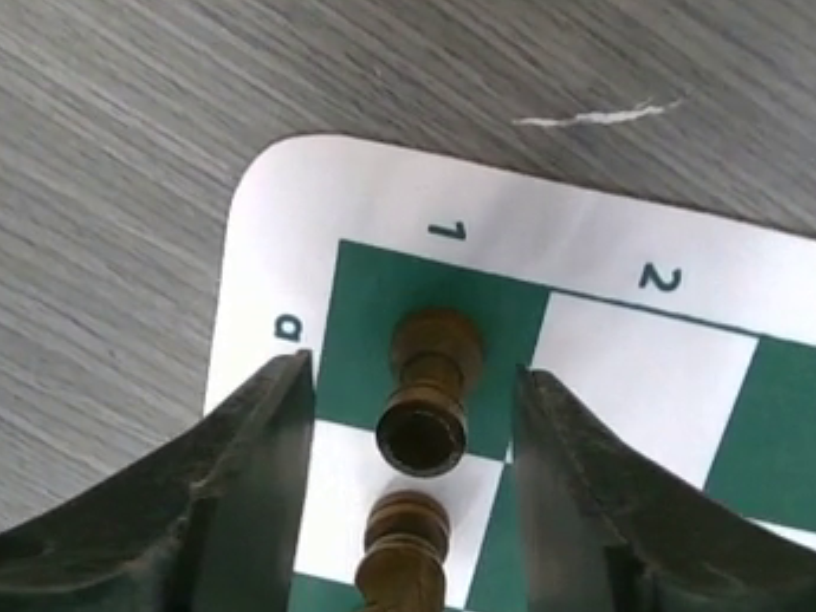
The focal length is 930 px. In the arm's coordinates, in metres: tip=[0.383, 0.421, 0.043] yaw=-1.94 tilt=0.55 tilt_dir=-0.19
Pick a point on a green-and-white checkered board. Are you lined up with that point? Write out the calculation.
Green-and-white checkered board: at (743, 367)
Where the gripper would land: (407, 382)
Offset right in the picture ≈ 0.057 m
Offset up in the picture ≈ -0.003 m
Picture right, in the arm's axes = (cos(yaw), sin(yaw)) = (cos(-1.94), sin(-1.94)) = (-0.361, -0.933)
Picture up, in the arm's axes = (-sin(yaw), cos(yaw)) = (0.933, -0.361)
Move = offset right × picture right + offset up × picture up = 0.057 × (-0.361, -0.933) + (-0.003) × (0.933, -0.361) = (-0.023, -0.052) m
Goal = tip + move = (0.383, 0.421) + (-0.023, -0.052) = (0.360, 0.369) m
Length of the move = √((-0.023)² + (-0.052)²) = 0.057 m
Lined up (within 0.02 m)? 0.057 ≥ 0.02, so no
